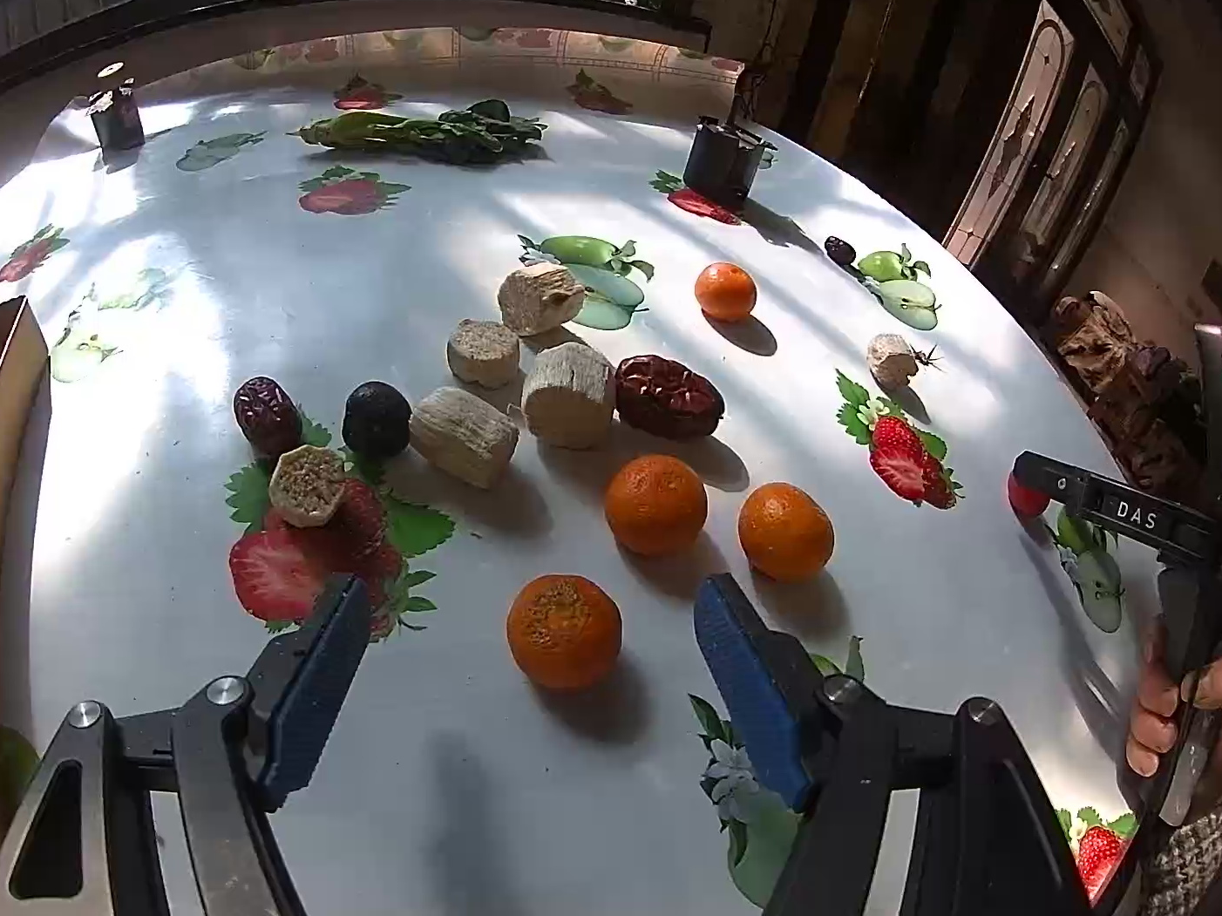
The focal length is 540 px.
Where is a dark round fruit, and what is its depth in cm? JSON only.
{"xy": [378, 413], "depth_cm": 17.2}
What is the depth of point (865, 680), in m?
0.149
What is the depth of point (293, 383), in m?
0.202
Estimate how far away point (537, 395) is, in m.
0.181
